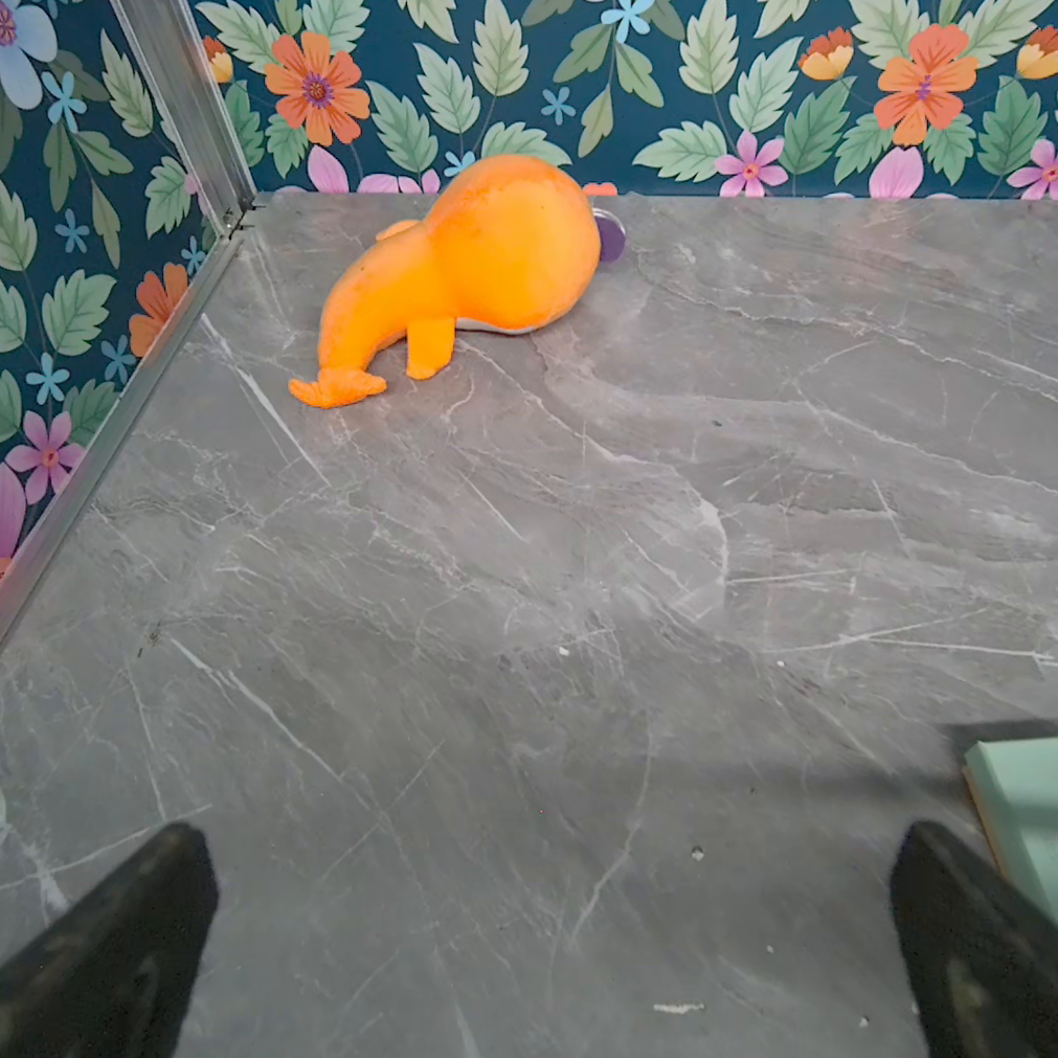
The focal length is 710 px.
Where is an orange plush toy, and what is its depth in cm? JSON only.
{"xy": [496, 261], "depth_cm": 44.4}
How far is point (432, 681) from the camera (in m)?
0.348
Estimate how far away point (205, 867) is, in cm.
8.9
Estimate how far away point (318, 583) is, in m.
0.384
